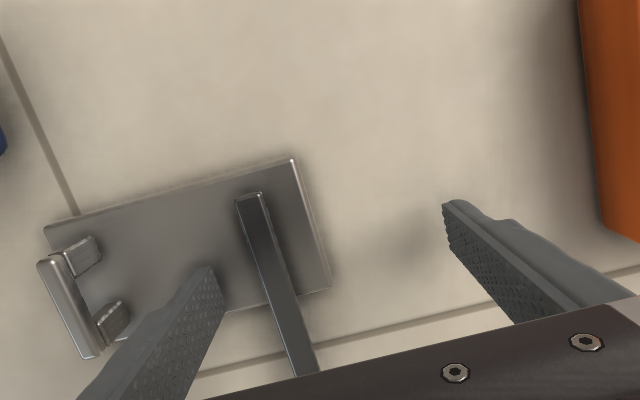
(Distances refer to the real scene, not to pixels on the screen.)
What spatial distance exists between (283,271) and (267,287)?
0.011 meters

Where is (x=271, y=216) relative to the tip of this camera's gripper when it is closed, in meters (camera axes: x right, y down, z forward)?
(-0.028, -0.019, 0.002)

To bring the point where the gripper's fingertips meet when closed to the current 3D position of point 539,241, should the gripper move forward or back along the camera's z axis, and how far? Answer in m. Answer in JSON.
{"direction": "back", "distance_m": 0.067}

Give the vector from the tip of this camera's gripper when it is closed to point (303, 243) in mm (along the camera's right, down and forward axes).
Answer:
(-13, -6, 5)

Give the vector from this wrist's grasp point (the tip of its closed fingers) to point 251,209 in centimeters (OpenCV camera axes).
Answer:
(-3.6, -2.3, -0.9)

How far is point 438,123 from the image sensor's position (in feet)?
0.600

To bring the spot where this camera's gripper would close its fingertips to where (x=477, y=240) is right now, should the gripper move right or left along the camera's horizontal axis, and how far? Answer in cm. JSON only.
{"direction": "right", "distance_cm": 5.0}

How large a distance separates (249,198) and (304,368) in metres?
0.091

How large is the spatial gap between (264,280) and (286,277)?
10 mm

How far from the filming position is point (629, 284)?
20.2 cm

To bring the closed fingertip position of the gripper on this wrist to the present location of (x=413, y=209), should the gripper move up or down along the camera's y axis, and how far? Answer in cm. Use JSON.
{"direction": "up", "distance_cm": 2.3}

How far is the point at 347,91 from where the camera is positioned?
0.180 metres

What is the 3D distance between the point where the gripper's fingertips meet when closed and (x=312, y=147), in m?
0.053

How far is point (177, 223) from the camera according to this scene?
187mm

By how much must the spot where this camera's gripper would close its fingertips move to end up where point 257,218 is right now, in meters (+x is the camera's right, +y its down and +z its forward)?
(-0.033, -0.019, -0.008)

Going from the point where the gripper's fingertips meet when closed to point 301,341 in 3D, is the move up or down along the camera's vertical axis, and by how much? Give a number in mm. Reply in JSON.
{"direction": "down", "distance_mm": 42}

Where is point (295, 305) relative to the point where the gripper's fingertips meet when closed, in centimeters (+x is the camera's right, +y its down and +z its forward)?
(-1.7, 2.3, 0.3)

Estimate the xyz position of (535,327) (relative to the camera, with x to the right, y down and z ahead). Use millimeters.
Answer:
(37, 22, 67)

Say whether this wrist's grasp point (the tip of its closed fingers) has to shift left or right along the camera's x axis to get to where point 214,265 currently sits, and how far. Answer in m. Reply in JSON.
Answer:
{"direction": "left", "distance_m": 0.057}

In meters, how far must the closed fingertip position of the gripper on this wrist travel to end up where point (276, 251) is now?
0.025
